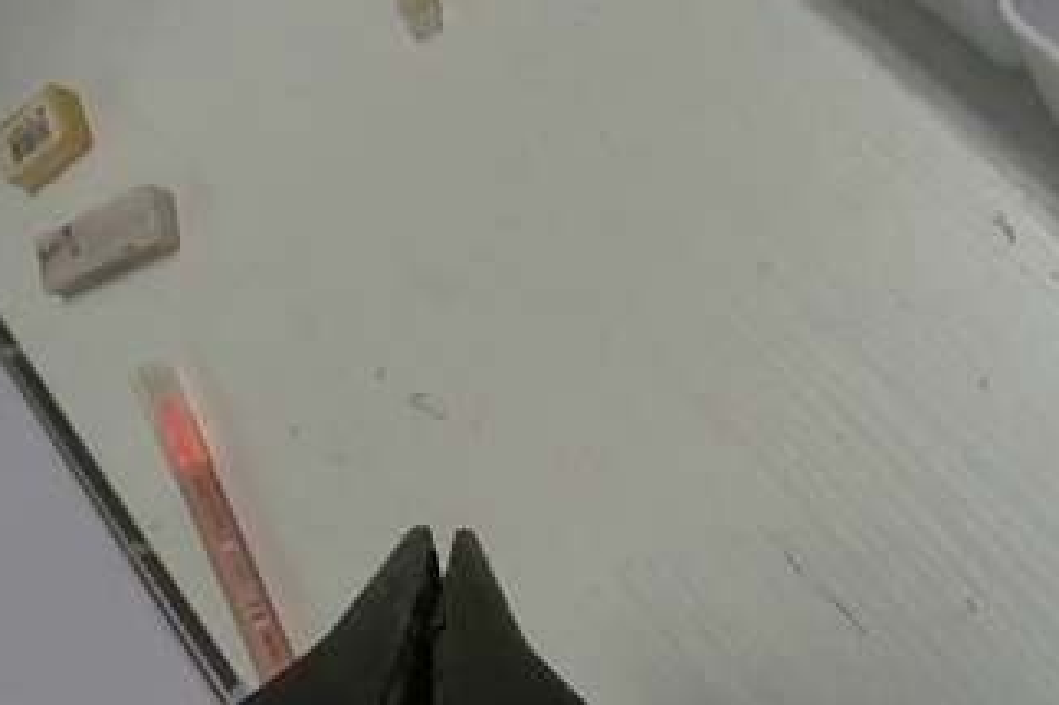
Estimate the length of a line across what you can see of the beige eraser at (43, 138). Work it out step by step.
Actual size ≈ 3.7 cm
Endpoints: (3, 173), (80, 107)
Apparent size = √((80 − 3)² + (173 − 107)²) = 101 px
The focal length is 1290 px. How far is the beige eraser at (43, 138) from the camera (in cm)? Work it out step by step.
Distance from the camera = focal length × actual size / apparent size = 1290 × 3.7 / 101 = 47.3 cm
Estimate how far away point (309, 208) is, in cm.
40.1
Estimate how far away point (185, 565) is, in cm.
41.5
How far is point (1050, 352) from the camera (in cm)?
29.5
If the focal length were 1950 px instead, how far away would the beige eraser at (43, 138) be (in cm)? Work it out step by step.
Distance from the camera = focal length × actual size / apparent size = 1950 × 3.7 / 101 = 71.4 cm
